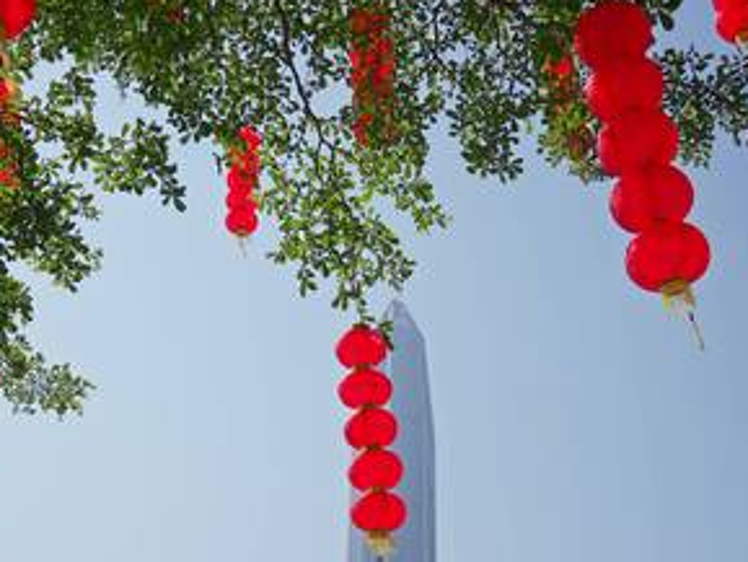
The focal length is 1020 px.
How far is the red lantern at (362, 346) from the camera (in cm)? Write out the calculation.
Edge pixels: (335, 345), (389, 345)
True size ≈ 29.7 cm
Size in the image = 389 − 335 = 54 px
Distance from the camera = focal length × true size / size in the image = 1020 × 29.7 / 54 = 561.0 cm
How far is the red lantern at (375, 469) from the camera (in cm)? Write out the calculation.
Edge pixels: (348, 470), (404, 470)
True size ≈ 29.2 cm
Size in the image = 404 − 348 = 56 px
Distance from the camera = focal length × true size / size in the image = 1020 × 29.2 / 56 = 531.9 cm
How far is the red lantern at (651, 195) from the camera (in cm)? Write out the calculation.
Edge pixels: (609, 209), (694, 188)
True size ≈ 33.6 cm
Size in the image = √((694 − 609)² + (209 − 188)²) = 88 px
Distance from the camera = focal length × true size / size in the image = 1020 × 33.6 / 88 = 389.5 cm
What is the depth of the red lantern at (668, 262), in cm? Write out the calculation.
Edge pixels: (624, 258), (711, 258)
True size ≈ 33.5 cm
Size in the image = 711 − 624 = 87 px
Distance from the camera = focal length × true size / size in the image = 1020 × 33.5 / 87 = 392.8 cm
